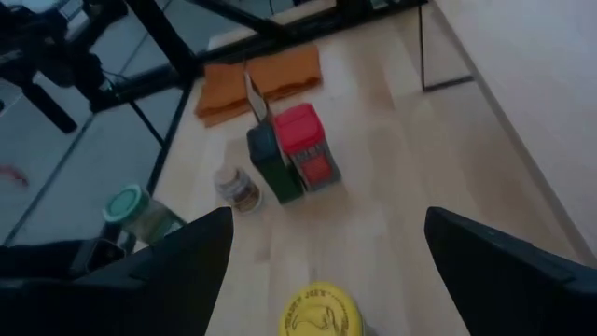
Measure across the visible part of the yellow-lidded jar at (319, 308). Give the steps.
Physical size ≈ 4.4 cm
Opposite edges: (284, 308), (358, 308)
Size in the image = 358 - 284 = 74 px
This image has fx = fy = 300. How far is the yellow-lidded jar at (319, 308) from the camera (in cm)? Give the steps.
Distance = focal length * physical size / size in the image = 300 * 4.4 / 74 = 17.8 cm
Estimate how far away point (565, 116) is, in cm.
15.8
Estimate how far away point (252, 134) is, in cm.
34.0
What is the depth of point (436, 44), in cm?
46.5
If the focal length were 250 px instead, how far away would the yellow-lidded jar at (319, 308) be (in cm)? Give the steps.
Distance = focal length * physical size / size in the image = 250 * 4.4 / 74 = 14.9 cm
